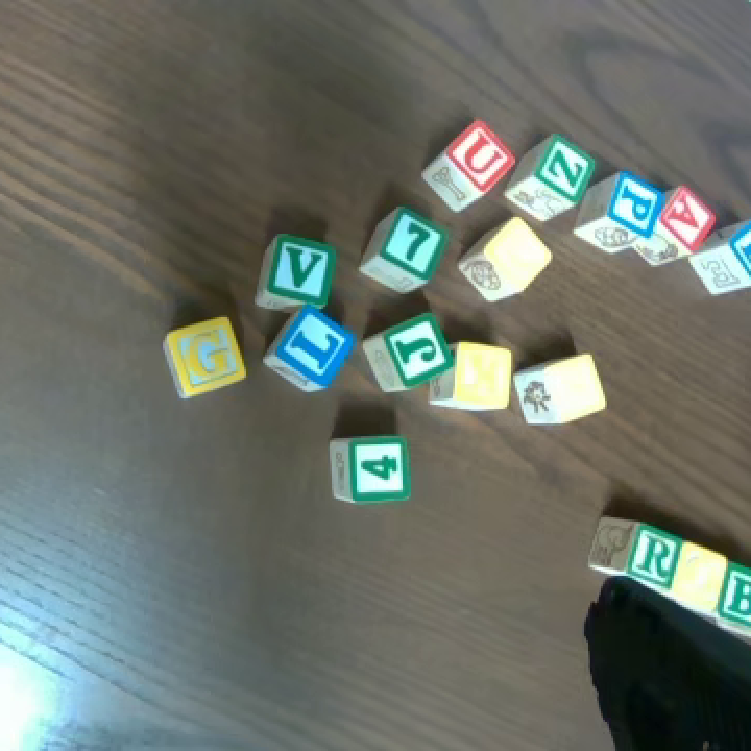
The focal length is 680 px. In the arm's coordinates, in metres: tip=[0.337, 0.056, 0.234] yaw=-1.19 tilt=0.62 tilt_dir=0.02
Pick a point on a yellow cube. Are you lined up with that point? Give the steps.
Yellow cube: at (470, 386)
Going straight down, the gripper lands at: (158, 502)
Offset right in the image ≈ 0.149 m
Offset up in the image ≈ 0.058 m
Image right, in the arm's axes = (cos(yaw), sin(yaw)) = (cos(-1.19), sin(-1.19)) = (0.372, -0.928)
Image up, in the arm's axes = (-sin(yaw), cos(yaw)) = (0.928, 0.372)
Move = offset right × image right + offset up × image up = 0.149 × (0.372, -0.928) + 0.058 × (0.928, 0.372) = (0.109, -0.117) m
New position = tip + move = (0.337, 0.056) + (0.109, -0.117) = (0.446, -0.061) m
Distance to move = √(0.109² + (-0.117)²) = 0.160 m
Lined up (within 0.02 m)? 0.160 ≥ 0.02, so no
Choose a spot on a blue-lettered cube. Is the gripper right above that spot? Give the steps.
Blue-lettered cube: at (307, 355)
Going straight down, the gripper lands at: (158, 502)
Offset right in the image ≈ 0.065 m
Offset up in the image ≈ 0.070 m
Image right, in the arm's axes = (cos(yaw), sin(yaw)) = (cos(-1.19), sin(-1.19)) = (0.372, -0.928)
Image up, in the arm's axes = (-sin(yaw), cos(yaw)) = (0.928, 0.372)
Move = offset right × image right + offset up × image up = 0.065 × (0.372, -0.928) + 0.070 × (0.928, 0.372) = (0.089, -0.034) m
New position = tip + move = (0.337, 0.056) + (0.089, -0.034) = (0.426, 0.022) m
Distance to move = √(0.089² + (-0.034)²) = 0.095 m
Lined up (within 0.02 m)? 0.095 ≥ 0.02, so no
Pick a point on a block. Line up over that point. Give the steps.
Block: at (507, 259)
Going straight down, the gripper lands at: (158, 502)
Offset right in the image ≈ 0.171 m
Offset up in the image ≈ 0.124 m
Image right, in the arm's axes = (cos(yaw), sin(yaw)) = (cos(-1.19), sin(-1.19)) = (0.372, -0.928)
Image up, in the arm's axes = (-sin(yaw), cos(yaw)) = (0.928, 0.372)
Move = offset right × image right + offset up × image up = 0.171 × (0.372, -0.928) + 0.124 × (0.928, 0.372) = (0.179, -0.113) m
New position = tip + move = (0.337, 0.056) + (0.179, -0.113) = (0.516, -0.057) m
Distance to move = √(0.179² + (-0.113)²) = 0.212 m
Lined up before the move (within 0.02 m)? 0.212 ≥ 0.02, so no
